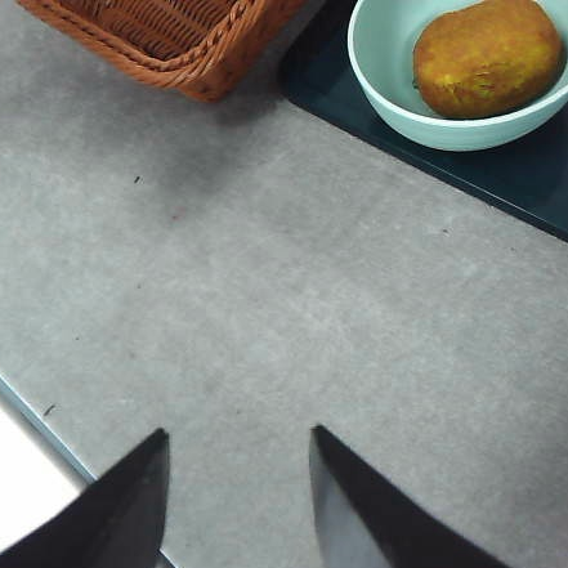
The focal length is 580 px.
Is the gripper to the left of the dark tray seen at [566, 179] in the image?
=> yes
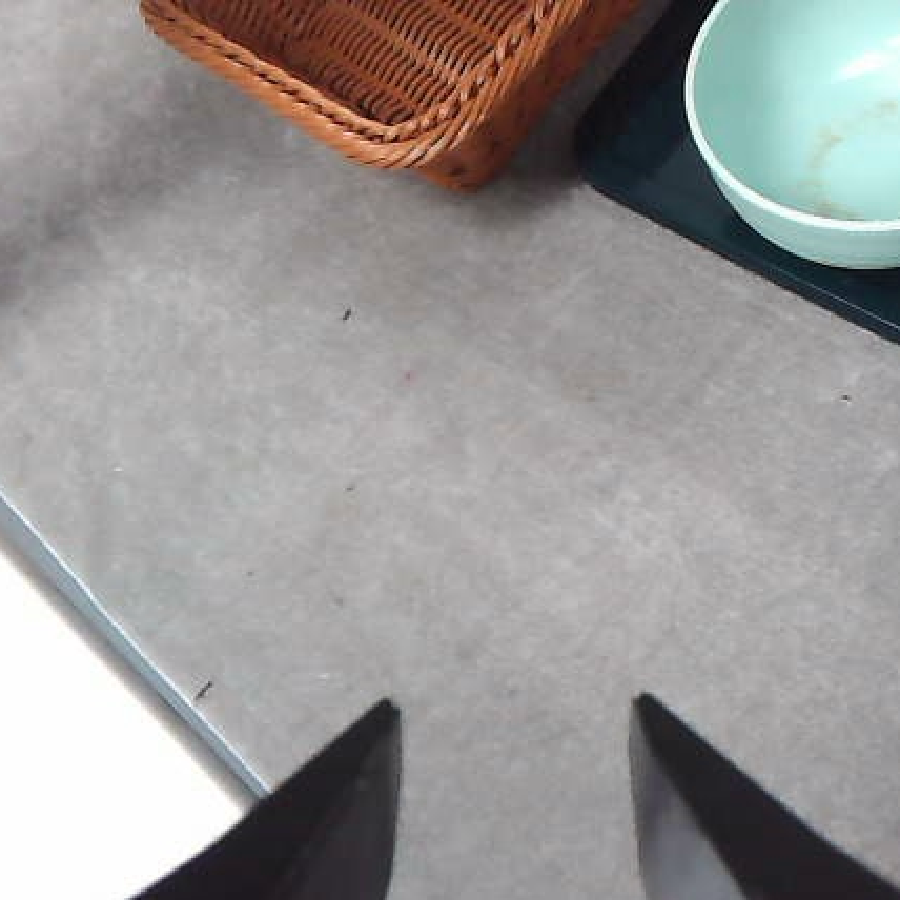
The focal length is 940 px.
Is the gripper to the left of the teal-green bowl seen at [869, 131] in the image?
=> yes
